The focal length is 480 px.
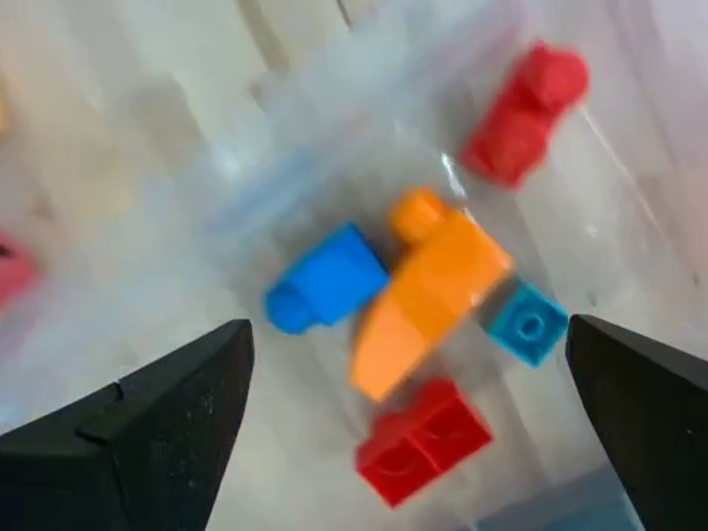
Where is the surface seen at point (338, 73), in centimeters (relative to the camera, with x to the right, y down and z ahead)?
(-0.7, -9.5, 23.7)

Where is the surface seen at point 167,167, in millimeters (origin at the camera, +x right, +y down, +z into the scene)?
(-93, -49, 245)

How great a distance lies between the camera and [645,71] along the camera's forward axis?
0.774 feet

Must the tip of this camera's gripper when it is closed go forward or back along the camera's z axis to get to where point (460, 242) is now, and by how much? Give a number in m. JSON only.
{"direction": "forward", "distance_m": 0.109}

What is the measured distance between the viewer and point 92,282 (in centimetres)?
25.7

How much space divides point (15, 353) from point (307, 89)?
0.687ft

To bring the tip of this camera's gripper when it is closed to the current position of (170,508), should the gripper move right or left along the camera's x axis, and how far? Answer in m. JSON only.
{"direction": "left", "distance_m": 0.043}

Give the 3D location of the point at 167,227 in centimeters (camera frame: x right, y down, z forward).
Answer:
(-9.6, -1.9, 25.1)

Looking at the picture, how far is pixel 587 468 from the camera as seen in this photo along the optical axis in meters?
0.279

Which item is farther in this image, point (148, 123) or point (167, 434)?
point (148, 123)

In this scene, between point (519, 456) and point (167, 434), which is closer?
point (167, 434)

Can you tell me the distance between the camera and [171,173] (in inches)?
9.69

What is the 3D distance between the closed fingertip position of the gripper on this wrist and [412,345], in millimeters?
120

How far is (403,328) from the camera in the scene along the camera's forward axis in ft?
0.737

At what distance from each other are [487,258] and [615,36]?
0.133 m

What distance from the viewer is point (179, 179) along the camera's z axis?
0.247 meters

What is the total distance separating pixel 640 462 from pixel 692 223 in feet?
0.733

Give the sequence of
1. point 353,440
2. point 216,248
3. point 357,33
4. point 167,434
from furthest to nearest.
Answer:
point 353,440 → point 216,248 → point 357,33 → point 167,434

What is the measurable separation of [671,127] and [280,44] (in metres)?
0.205

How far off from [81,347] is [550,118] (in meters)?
0.263

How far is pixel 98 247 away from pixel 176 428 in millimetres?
211

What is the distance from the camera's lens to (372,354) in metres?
0.228

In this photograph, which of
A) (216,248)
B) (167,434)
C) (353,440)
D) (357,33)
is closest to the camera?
(167,434)

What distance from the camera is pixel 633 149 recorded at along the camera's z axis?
0.799 feet

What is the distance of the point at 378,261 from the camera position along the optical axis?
220mm

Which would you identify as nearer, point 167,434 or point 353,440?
point 167,434

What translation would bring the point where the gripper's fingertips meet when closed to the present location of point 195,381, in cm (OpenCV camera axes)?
(-4.2, 0.1, -2.9)
